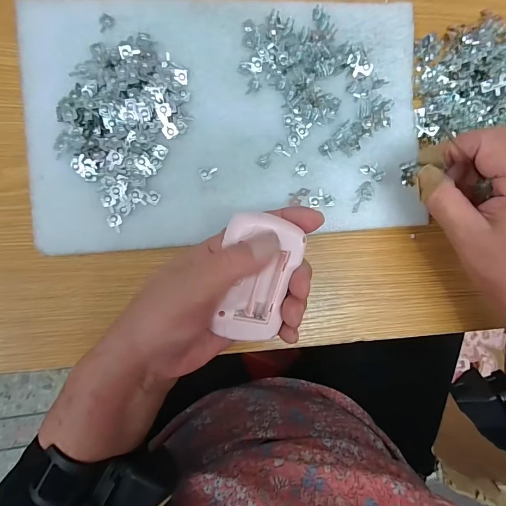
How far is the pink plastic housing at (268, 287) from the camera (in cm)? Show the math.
Opposite edges: (268, 213), (251, 341)
True size ≈ 8.6 cm
Apparent size = √((268 − 251)² + (341 − 213)²) = 129 px
Focal length ≈ 340 px
Distance = focal length × true size / apparent size = 340 × 8.6 / 129 = 22.7 cm
